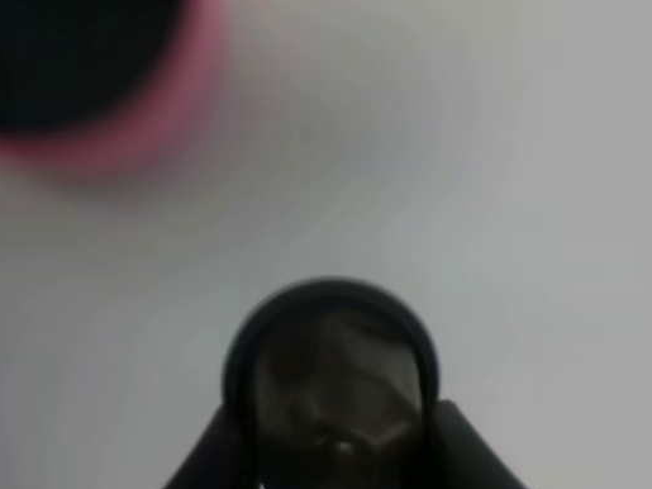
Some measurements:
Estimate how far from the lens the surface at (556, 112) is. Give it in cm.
Somewhere near 23.5 cm.
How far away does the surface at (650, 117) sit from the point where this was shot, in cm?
Somewhere near 23.5 cm.
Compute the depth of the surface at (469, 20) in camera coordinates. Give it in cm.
23.3 cm.
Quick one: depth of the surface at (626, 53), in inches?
Somewhere near 9.2 in.
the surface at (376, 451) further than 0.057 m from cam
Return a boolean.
true
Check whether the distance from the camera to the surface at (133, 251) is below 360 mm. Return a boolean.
true
